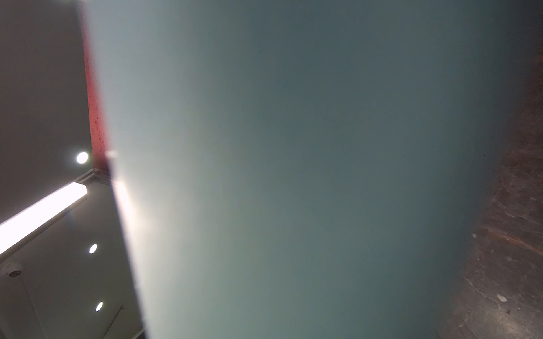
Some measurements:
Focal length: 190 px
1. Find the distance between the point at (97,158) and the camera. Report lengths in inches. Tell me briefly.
28.5 in.
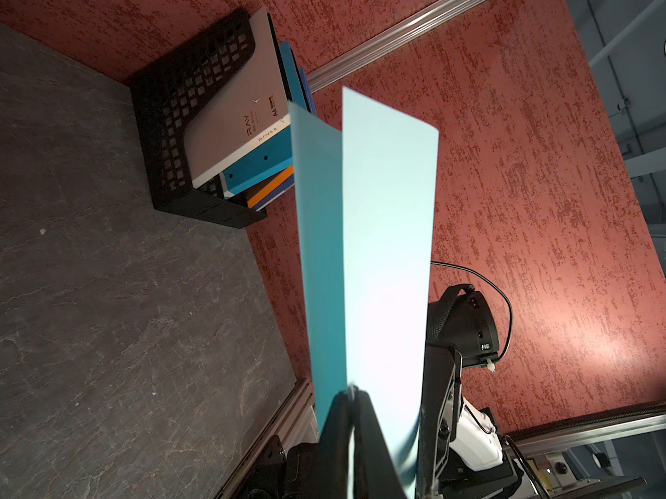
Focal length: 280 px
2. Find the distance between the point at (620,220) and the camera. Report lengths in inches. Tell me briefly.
24.2 in.
